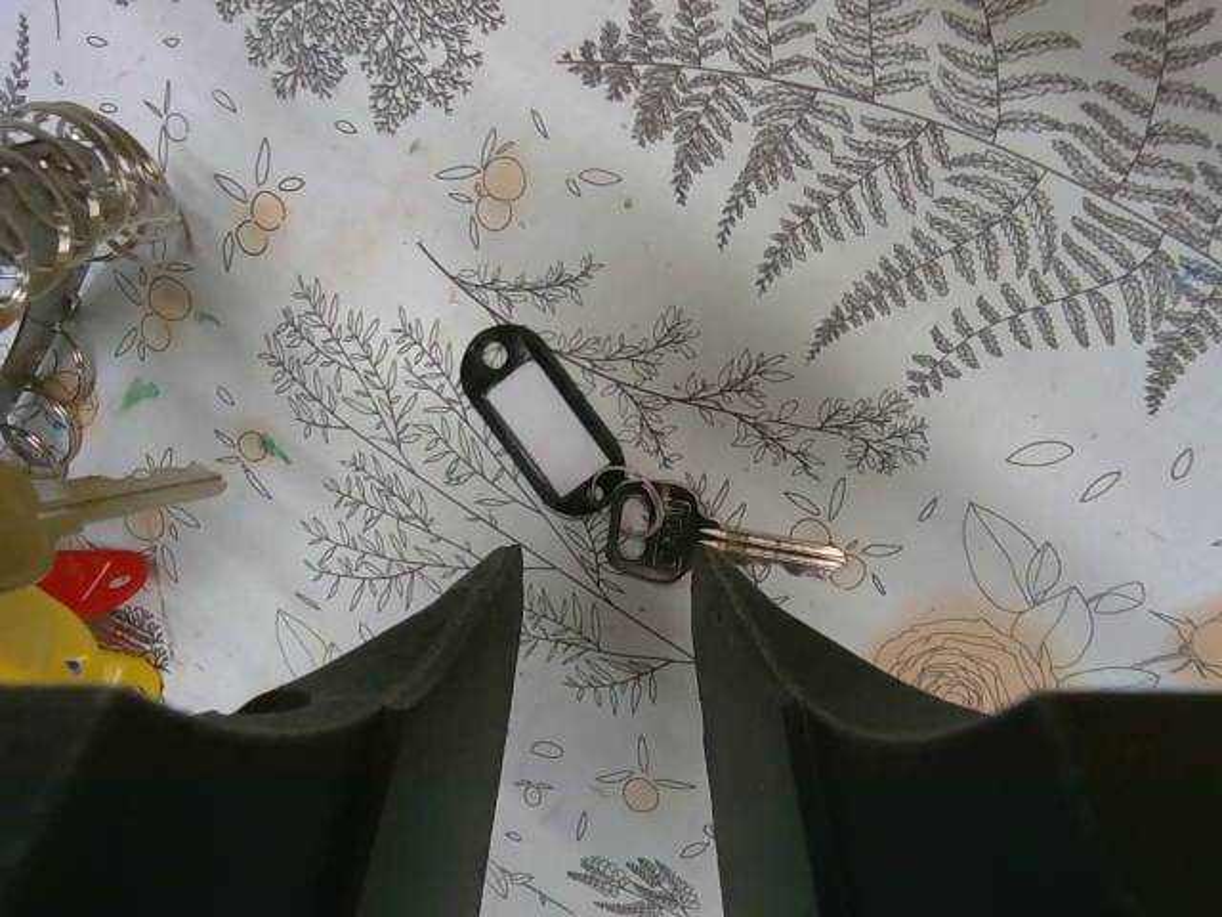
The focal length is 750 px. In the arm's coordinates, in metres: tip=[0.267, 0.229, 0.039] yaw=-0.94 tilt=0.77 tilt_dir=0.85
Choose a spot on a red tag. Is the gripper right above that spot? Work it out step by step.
Red tag: pixel (90, 581)
Going straight down, the gripper lands at: (629, 535)
Error right in the picture ≈ -0.145 m
Error up in the picture ≈ -0.018 m
Picture right, in the arm's axes = (cos(yaw), sin(yaw)) = (cos(-0.94), sin(-0.94)) = (0.590, -0.808)
Picture up, in the arm's axes = (-sin(yaw), cos(yaw)) = (0.808, 0.590)
Move = error right × picture right + error up × picture up = -0.145 × (0.590, -0.808) + (-0.018) × (0.808, 0.590) = (-0.100, 0.107) m
Goal = tip + move = (0.267, 0.229) + (-0.100, 0.107) = (0.167, 0.336) m
Distance to move = √((-0.100)² + 0.107²) = 0.146 m
Lined up (within 0.02 m)? 0.146 ≥ 0.02, so no
